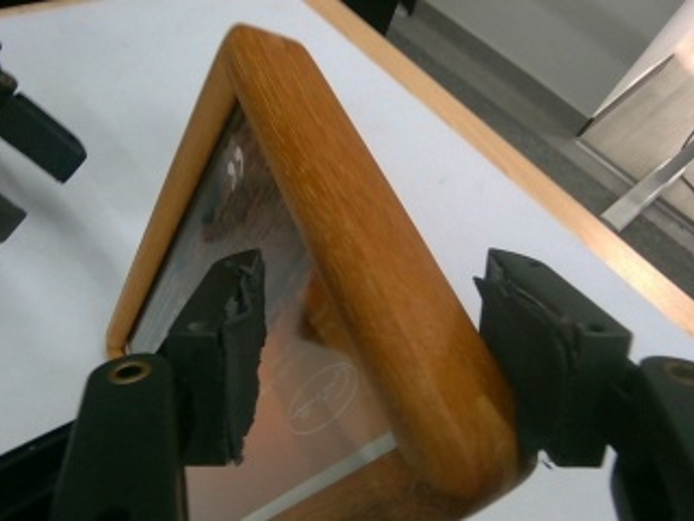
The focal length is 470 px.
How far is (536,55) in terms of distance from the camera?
1.626 m

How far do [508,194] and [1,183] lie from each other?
33.4 cm

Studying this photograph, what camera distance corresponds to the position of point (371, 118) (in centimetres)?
36.9

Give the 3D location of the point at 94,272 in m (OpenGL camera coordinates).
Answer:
(-0.134, -0.006, -0.246)

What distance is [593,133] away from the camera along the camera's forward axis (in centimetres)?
170.5

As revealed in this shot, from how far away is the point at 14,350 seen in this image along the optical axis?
0.215 metres

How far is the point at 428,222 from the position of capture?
1.062 ft

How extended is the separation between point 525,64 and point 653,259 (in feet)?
2.564

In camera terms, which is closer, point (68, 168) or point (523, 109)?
point (68, 168)

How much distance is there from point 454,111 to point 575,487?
1.021ft

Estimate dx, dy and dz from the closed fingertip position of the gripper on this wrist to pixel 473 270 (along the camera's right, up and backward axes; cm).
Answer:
(7.7, 0.0, -19.8)

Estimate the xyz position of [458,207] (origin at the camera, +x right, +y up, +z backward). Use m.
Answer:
(0.080, 0.038, -0.340)

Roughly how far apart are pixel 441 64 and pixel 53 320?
1.754 meters

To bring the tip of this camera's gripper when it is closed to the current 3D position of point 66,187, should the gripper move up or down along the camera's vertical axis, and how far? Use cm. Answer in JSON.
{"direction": "up", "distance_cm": 4.9}

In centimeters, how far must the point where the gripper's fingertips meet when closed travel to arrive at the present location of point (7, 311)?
20.5

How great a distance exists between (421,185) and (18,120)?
0.244 m

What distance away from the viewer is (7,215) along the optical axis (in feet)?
0.582

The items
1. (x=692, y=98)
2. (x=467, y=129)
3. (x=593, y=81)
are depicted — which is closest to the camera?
(x=467, y=129)

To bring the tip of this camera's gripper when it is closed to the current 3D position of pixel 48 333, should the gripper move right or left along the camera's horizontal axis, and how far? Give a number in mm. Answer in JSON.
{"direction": "left", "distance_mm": 150}

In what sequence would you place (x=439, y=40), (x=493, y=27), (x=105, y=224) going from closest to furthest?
(x=105, y=224) < (x=493, y=27) < (x=439, y=40)

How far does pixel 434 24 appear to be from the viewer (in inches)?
70.96

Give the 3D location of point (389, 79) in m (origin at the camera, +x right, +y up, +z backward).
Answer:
(0.036, 0.156, -0.405)

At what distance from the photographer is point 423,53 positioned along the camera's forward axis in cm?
174.5

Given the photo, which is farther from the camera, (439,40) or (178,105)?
(439,40)

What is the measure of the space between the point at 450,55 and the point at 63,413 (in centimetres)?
185.5

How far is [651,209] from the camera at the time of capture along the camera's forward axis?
1.566 metres

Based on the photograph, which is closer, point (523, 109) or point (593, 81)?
point (593, 81)
